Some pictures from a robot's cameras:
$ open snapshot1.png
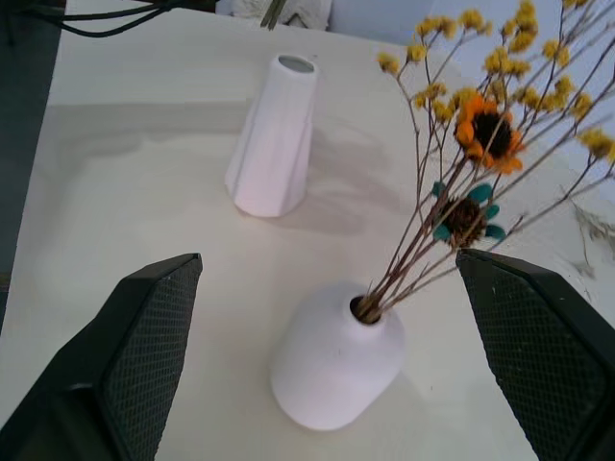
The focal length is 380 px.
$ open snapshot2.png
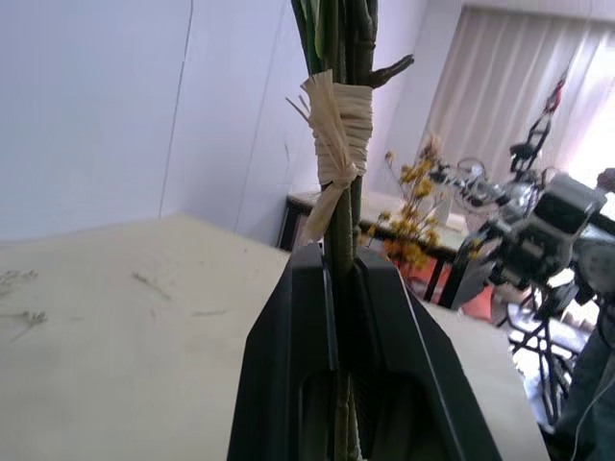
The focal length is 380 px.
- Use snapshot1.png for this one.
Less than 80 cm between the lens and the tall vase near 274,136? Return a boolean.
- true
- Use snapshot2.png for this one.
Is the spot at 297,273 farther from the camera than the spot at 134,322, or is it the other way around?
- the spot at 134,322
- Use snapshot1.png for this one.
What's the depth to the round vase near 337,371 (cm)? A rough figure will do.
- about 21 cm
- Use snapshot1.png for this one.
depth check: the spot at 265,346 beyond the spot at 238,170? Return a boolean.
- false
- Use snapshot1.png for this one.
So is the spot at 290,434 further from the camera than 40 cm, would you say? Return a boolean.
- false
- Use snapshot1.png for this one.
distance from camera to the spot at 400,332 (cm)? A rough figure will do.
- about 22 cm
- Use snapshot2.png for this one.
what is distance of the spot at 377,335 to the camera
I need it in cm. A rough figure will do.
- about 6 cm
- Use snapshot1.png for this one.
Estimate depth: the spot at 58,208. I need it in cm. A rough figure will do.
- about 32 cm
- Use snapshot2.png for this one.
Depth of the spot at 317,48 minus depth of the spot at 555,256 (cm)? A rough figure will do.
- about -28 cm
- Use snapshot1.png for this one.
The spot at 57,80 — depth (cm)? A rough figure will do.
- about 45 cm
